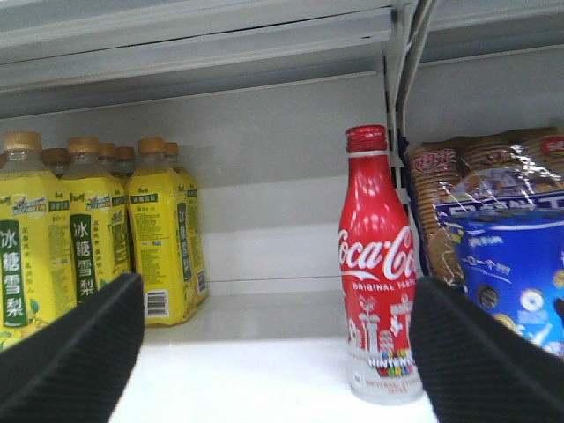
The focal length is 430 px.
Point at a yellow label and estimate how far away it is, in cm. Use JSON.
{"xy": [155, 191], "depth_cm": 48.4}
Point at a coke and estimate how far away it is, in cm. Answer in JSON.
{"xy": [376, 257], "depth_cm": 28.6}
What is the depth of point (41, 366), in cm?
7.1
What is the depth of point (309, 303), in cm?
52.9
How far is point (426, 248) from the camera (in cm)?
47.9
